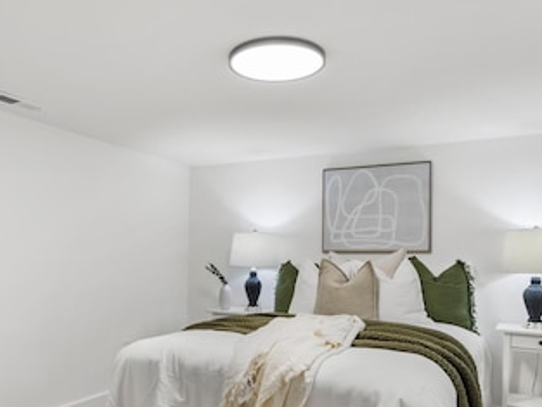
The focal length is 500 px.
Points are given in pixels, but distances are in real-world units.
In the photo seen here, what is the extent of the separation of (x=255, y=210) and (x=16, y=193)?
7.06 feet

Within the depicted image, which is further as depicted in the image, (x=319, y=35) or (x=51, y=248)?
(x=51, y=248)

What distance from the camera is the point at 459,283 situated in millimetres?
3572

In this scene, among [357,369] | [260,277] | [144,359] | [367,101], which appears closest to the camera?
[357,369]

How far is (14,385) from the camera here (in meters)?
3.17

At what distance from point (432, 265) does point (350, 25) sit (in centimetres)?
240

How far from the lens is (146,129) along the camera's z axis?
12.5 ft

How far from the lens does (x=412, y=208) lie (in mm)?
4125

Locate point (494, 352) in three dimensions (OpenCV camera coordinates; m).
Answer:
(1.70, 1.15, 3.70)

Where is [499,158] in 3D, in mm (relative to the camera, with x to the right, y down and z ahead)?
(1744, -318, 3917)

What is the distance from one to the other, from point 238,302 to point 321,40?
116 inches

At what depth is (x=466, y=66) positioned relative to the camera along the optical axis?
2654 millimetres

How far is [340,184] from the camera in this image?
14.6ft

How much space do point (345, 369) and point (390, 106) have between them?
6.13 ft

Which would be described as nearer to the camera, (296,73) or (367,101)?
(296,73)

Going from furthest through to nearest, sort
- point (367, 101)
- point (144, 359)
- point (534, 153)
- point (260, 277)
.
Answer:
point (260, 277)
point (534, 153)
point (367, 101)
point (144, 359)

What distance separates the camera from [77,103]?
3.20m

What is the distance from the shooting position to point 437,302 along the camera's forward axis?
354 centimetres

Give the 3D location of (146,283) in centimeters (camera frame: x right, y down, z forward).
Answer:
(-115, 75, 450)

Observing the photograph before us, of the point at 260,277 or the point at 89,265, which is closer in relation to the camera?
the point at 89,265

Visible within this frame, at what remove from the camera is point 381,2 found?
2036 mm

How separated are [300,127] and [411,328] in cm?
169

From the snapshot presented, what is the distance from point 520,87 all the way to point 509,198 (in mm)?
1160
